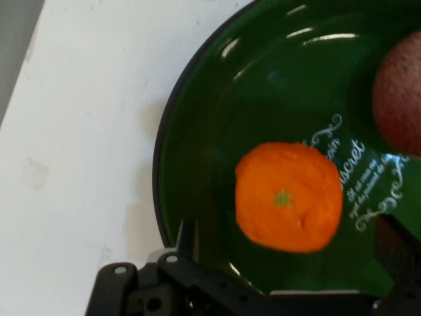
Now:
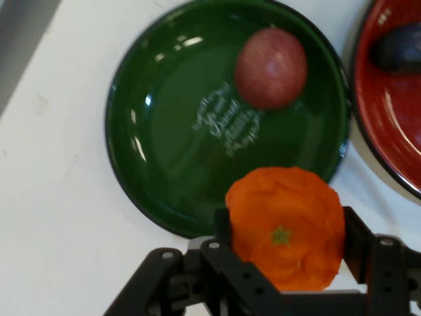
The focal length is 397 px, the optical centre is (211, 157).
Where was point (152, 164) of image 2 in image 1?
[232, 253]
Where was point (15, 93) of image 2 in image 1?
out of view
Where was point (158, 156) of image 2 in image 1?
[239, 239]
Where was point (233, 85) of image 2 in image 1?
[352, 119]
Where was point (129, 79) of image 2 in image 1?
[183, 129]
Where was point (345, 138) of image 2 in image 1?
out of view
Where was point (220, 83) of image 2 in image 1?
[331, 118]
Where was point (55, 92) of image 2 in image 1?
[56, 154]
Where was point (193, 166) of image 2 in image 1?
hidden
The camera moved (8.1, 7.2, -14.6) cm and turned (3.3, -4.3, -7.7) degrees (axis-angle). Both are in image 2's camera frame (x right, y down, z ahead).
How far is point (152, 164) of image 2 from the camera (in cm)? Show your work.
Match in image 1: (232, 253)
Lens distortion: small
Without the rotation = (232, 253) rotated by (-3.3, 4.3, 7.7) degrees = (248, 282)
Shift in y = 282 - 164 = 118 px
Pixels from centre = 282 - 157 = 125 px
Depth = (focal length * move down - pixels from centre * move ahead) / shift = (397 * 7.2 - 125 * (-14.6)) / 118 = (2858.4 - (-1825)) / 118 = 4683.4 / 118 = 39.7 cm
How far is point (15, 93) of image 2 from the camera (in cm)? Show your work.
Match in image 1: out of view, so can't triangulate
Depth: about 44.8 cm
